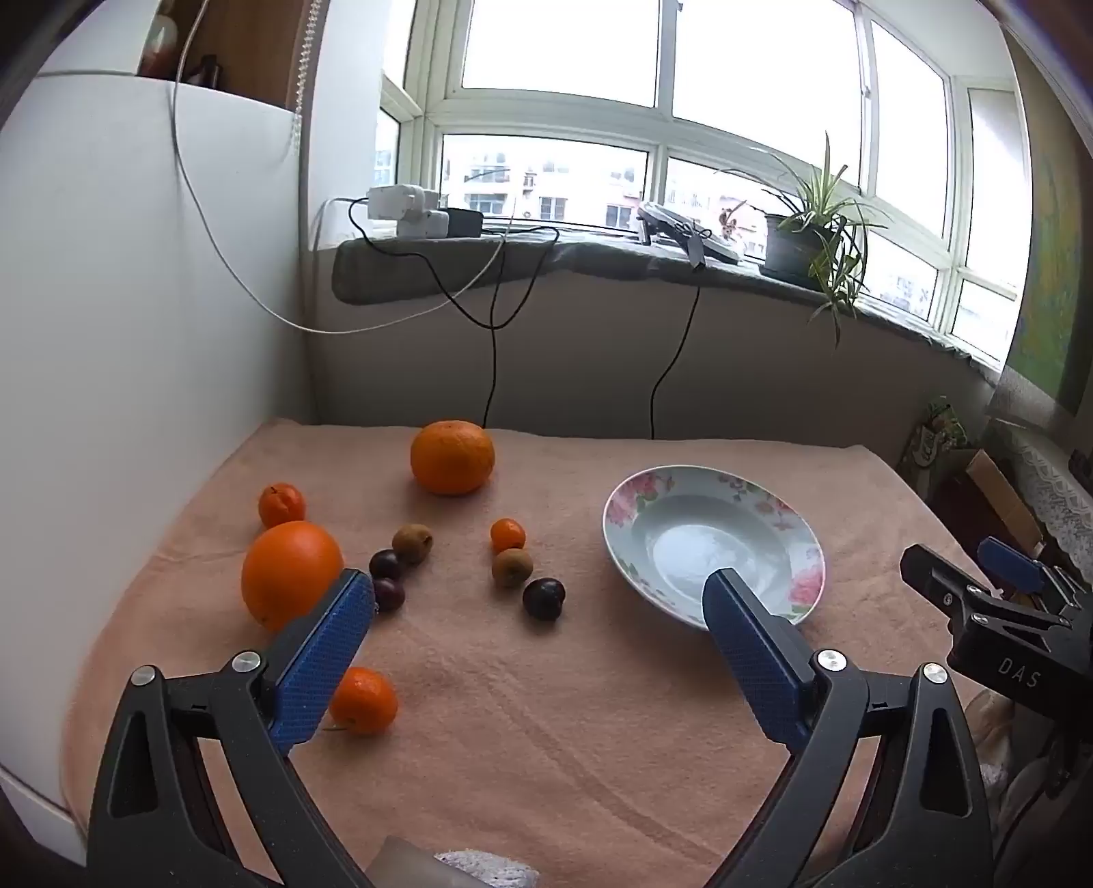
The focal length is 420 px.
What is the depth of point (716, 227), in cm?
107.2
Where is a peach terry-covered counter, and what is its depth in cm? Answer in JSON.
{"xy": [547, 718], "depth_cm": 19.0}
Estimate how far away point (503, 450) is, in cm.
41.5
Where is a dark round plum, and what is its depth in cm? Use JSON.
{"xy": [544, 598], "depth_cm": 24.7}
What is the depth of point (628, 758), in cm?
16.9
